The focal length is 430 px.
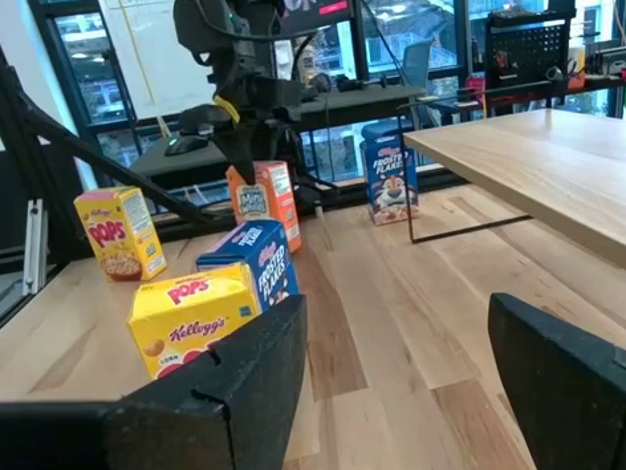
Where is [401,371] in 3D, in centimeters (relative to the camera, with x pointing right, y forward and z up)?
(7.3, 35.0, -11.2)

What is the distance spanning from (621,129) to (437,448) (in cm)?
32.6

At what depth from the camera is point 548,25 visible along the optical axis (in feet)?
7.193

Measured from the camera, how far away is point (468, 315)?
0.400 metres

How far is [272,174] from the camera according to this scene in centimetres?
55.8

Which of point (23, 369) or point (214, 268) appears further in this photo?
point (23, 369)

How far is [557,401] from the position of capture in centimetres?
7.0

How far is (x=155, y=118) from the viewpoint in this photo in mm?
3501

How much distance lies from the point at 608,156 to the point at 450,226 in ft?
1.011

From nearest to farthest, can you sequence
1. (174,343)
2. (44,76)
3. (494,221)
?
(174,343) → (494,221) → (44,76)

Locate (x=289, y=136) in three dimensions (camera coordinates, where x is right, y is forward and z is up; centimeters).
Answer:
(-3.5, 69.9, 15.8)

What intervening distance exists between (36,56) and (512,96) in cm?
280.3

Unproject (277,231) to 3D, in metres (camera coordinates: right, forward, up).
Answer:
(-0.028, 0.363, 0.003)

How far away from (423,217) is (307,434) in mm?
424

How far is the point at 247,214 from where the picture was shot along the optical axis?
1.948 ft

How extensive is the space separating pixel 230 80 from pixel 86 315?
33.4 centimetres

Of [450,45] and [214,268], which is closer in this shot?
[214,268]

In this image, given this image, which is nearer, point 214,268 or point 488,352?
point 214,268

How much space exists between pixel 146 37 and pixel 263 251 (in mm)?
3495

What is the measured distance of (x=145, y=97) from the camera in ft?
11.332

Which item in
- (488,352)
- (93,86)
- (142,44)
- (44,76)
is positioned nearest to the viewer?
(488,352)

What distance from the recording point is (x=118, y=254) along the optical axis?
612 millimetres

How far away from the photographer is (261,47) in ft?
1.816
